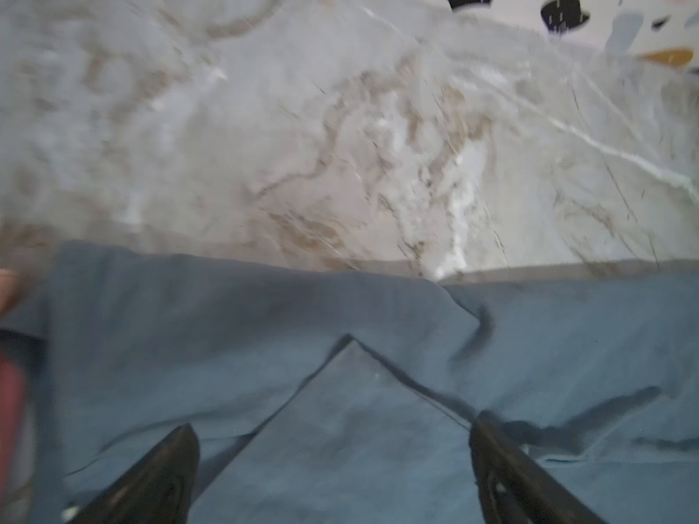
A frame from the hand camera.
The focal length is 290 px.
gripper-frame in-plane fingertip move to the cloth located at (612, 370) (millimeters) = 197 right / 62 down
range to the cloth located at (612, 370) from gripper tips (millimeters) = 226
